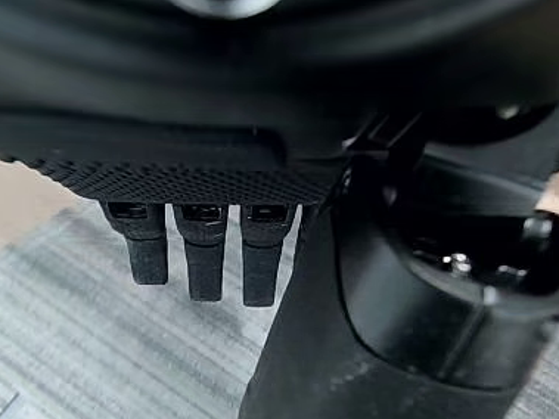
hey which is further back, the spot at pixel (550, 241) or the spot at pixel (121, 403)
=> The spot at pixel (121, 403).
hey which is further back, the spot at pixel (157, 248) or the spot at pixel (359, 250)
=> The spot at pixel (157, 248).
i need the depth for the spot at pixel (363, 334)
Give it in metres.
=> Roughly 0.062 meters.
